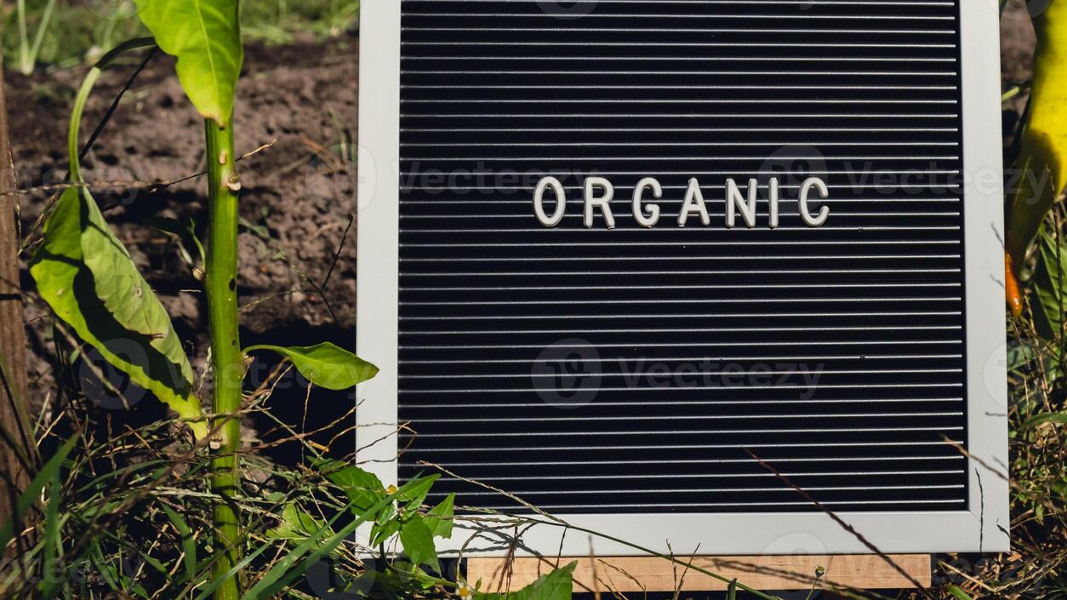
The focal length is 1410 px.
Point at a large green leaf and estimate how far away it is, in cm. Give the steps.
Position in the image: (111, 293)
Opposite edges: (75, 100), (197, 436)
Apparent size = sqrt((197 - 75)^2 + (436 - 100)^2) = 357 px
Real size ≈ 14.7 cm
Distance = focal length * real size / apparent size = 1410 * 14.7 / 357 = 58.1 cm
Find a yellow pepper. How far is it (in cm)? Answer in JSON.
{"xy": [1054, 102], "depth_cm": 70.0}
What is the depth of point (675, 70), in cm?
65.2
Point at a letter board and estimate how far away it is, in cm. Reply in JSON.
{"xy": [683, 226], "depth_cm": 64.9}
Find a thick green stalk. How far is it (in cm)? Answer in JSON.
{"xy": [226, 351], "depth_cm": 60.7}
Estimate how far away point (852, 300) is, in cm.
65.6
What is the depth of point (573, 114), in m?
0.650
